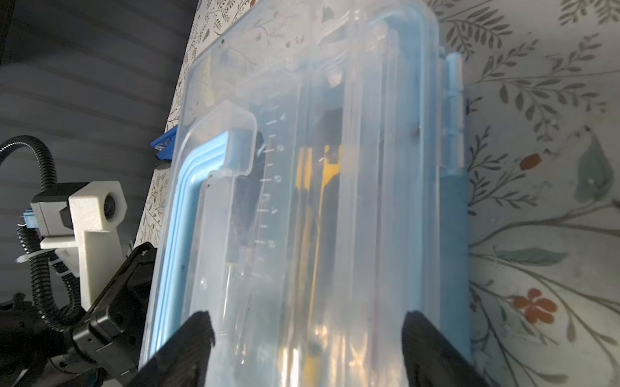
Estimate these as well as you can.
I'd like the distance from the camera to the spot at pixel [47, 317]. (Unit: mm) 215 millimetres.
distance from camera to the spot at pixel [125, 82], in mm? 596 millimetres.
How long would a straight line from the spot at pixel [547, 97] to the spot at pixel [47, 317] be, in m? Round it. 0.36 metres.
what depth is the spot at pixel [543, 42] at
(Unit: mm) 146 millimetres.
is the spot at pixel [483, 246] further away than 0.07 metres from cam Yes.
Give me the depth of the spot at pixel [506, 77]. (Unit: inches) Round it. 6 inches.
